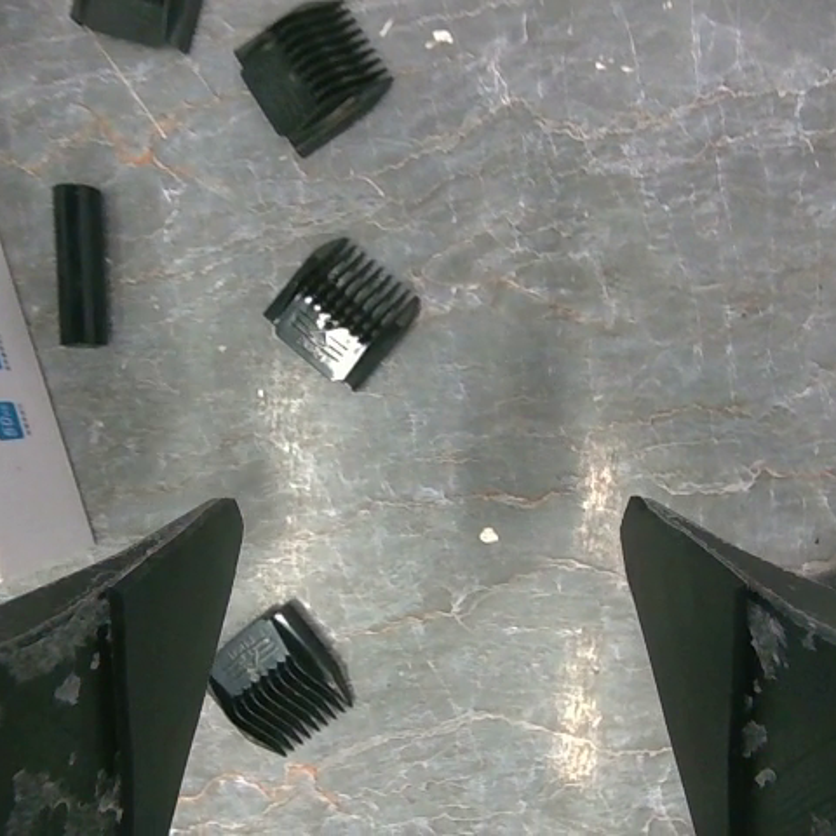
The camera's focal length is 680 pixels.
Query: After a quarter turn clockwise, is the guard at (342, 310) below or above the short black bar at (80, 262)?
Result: below
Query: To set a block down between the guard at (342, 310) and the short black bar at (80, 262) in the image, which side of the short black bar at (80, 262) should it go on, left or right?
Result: right
